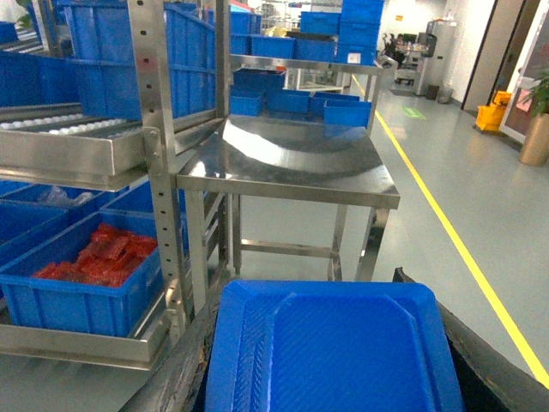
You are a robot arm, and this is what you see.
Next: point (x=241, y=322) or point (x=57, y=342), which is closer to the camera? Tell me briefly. Closer: point (x=241, y=322)
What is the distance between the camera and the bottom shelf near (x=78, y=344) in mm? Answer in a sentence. It's about 936 mm away.
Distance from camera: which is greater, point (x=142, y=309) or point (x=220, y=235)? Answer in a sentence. Point (x=220, y=235) is the farther one.
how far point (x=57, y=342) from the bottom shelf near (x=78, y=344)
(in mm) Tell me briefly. Around 56 mm.
